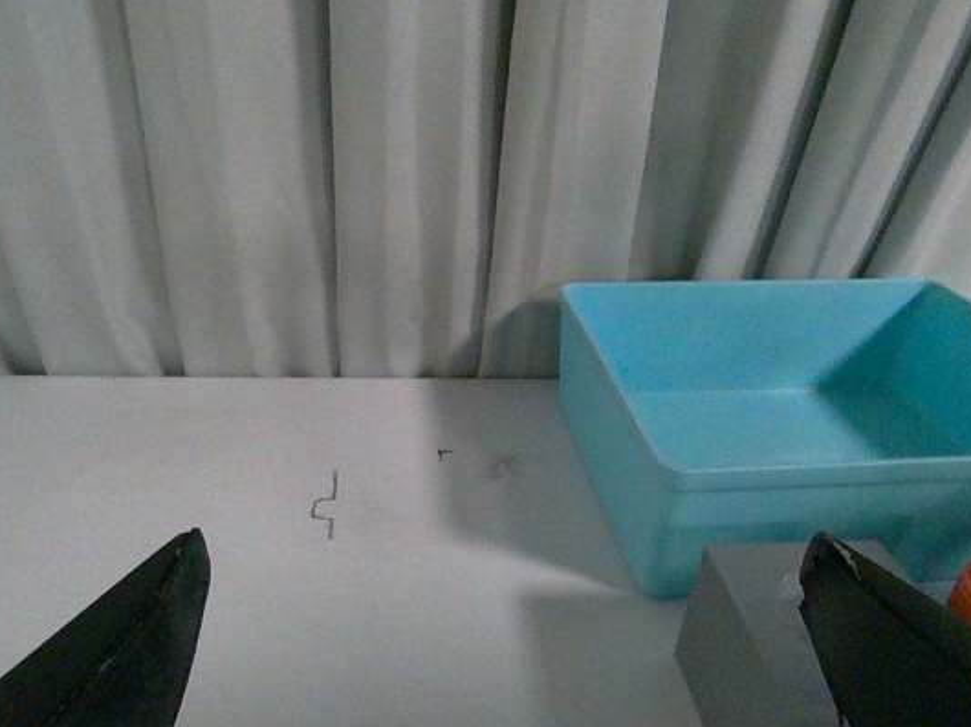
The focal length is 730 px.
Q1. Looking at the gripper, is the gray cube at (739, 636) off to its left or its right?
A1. right

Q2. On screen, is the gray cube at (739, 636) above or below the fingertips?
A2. below

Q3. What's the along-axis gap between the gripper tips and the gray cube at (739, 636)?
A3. roughly 14.3 cm

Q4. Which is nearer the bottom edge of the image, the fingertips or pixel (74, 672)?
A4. pixel (74, 672)

